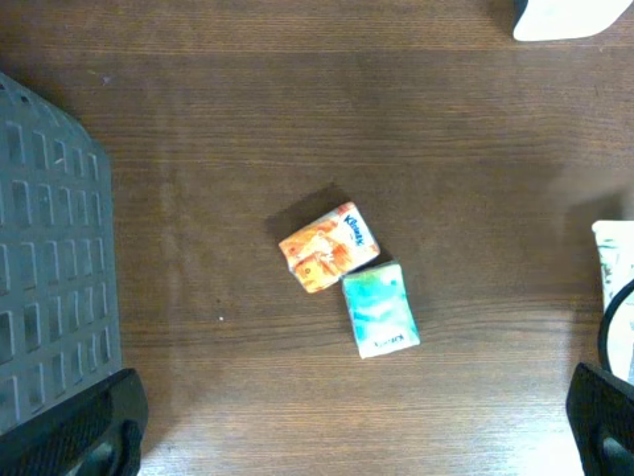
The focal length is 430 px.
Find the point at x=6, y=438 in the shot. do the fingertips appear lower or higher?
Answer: higher
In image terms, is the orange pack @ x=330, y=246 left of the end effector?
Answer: yes
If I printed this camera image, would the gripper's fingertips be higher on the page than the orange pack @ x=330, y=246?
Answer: no
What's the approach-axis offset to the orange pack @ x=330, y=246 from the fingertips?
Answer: 26.3 centimeters
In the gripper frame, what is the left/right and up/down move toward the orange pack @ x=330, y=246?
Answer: 2.6 centimeters left and 9.9 centimeters down
